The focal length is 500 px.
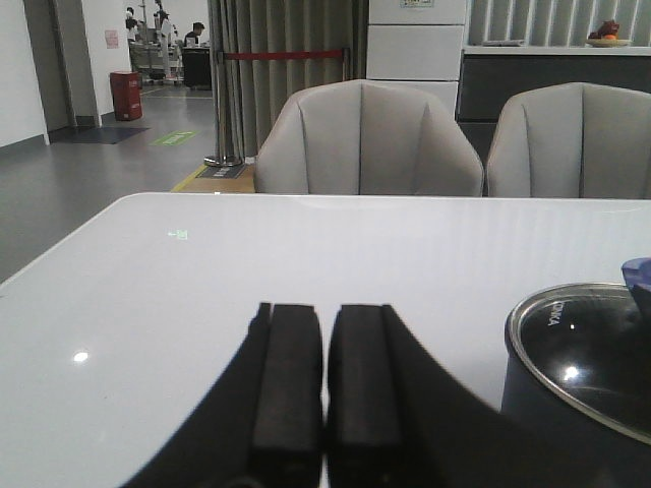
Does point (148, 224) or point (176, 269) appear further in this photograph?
point (148, 224)

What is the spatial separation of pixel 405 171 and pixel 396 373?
1.057 metres

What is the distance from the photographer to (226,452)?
0.218 feet

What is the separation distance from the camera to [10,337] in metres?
0.463

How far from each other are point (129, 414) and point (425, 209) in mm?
556

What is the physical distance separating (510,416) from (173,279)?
0.393 meters

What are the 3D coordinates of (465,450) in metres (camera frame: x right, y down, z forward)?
(0.018, 0.030, 0.066)

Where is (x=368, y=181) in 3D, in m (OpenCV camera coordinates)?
(0.098, -0.093, 1.156)

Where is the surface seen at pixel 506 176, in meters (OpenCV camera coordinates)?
(0.378, -0.095, 1.054)

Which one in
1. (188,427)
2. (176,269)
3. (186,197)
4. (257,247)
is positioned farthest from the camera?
(186,197)

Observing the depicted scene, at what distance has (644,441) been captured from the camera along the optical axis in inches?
9.15

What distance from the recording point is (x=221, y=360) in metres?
0.436

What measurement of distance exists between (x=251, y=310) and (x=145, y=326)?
0.336ft

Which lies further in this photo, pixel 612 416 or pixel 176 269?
pixel 176 269

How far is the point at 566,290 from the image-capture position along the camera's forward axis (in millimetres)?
367

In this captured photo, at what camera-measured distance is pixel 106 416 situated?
37.3cm

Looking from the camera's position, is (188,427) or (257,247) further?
(257,247)

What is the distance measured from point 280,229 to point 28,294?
0.324 metres

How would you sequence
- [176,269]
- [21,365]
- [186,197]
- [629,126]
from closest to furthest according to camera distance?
[21,365], [176,269], [186,197], [629,126]

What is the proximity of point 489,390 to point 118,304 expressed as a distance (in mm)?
366

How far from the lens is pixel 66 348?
0.450 m

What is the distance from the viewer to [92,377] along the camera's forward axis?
414 mm

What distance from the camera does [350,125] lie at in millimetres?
1141
